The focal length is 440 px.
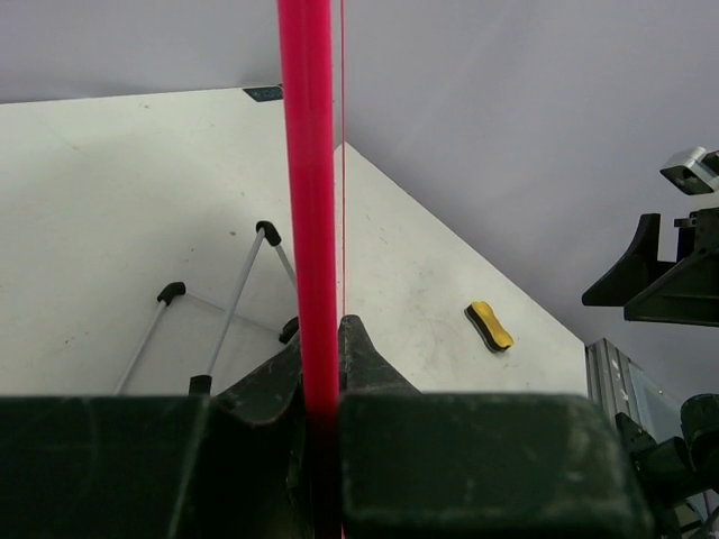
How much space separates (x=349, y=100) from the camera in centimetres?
79.2

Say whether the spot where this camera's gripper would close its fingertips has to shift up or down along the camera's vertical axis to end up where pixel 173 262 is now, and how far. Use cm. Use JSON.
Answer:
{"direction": "up", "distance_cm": 2.7}

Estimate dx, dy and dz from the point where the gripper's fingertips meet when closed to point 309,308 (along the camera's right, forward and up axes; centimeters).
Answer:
(-0.1, -7.9, 1.1)

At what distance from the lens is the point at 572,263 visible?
0.758 meters

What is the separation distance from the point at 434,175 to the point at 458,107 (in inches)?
4.77

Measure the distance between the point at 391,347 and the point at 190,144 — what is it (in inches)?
12.93

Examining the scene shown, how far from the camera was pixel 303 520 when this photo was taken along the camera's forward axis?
0.265ft

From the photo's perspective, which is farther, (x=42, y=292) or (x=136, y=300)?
(x=136, y=300)

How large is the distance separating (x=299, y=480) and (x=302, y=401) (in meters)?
0.013

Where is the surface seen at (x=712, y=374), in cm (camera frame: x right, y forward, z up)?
(62.7, 75.6, -17.5)

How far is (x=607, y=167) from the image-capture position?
0.680 m

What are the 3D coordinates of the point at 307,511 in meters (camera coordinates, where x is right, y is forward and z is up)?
(-0.008, 0.082, -0.045)

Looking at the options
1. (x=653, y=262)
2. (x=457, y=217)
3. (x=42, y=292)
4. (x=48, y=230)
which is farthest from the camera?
(x=457, y=217)

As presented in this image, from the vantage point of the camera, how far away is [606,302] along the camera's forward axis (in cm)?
46.7

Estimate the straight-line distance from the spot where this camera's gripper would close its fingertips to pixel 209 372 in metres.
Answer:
0.212

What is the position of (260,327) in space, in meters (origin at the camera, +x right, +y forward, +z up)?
(-0.079, 0.385, -0.047)

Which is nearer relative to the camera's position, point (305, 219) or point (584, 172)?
point (305, 219)

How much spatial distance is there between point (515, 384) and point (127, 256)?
0.458 meters

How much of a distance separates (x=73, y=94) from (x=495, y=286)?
0.621 metres

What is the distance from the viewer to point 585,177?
0.697 meters

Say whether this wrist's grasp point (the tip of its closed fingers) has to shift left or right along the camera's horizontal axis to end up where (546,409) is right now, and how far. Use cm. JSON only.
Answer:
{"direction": "right", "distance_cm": 2.0}

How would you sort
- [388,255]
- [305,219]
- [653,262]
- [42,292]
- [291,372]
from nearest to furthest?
1. [305,219]
2. [291,372]
3. [42,292]
4. [653,262]
5. [388,255]

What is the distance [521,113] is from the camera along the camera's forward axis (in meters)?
0.695

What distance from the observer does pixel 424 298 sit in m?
0.567

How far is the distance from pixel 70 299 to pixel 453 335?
40.7 cm

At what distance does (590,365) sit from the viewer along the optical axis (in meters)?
0.741

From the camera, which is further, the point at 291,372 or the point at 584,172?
the point at 584,172
